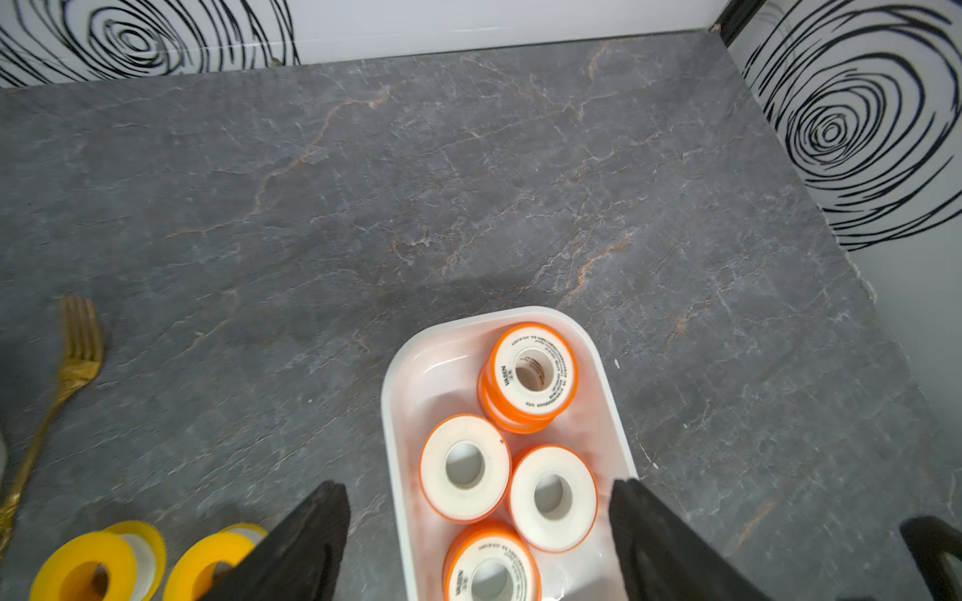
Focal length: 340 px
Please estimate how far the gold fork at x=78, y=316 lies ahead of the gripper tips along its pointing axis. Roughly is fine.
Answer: Looks like 6 in.
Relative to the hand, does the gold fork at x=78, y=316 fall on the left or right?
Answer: Hmm, left.
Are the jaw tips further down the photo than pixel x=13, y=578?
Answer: No.
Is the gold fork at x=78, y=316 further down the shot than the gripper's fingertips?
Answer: No.
